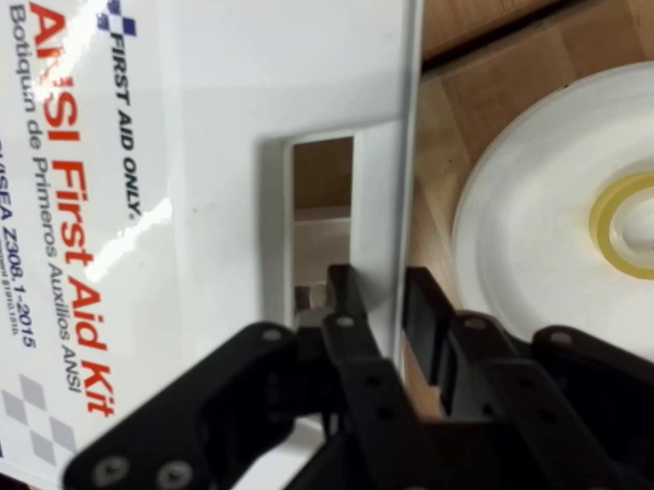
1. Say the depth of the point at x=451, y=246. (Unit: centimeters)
I'd say 24.5 centimeters.
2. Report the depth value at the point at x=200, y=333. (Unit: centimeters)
Roughly 17.3 centimeters from the viewpoint.
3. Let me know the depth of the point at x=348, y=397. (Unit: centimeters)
Approximately 9.1 centimeters.
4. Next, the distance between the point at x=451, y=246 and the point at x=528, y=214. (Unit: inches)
~1.5 inches
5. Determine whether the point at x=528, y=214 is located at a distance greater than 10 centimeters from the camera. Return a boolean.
True
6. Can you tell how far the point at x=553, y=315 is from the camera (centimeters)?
Around 25.2 centimeters.
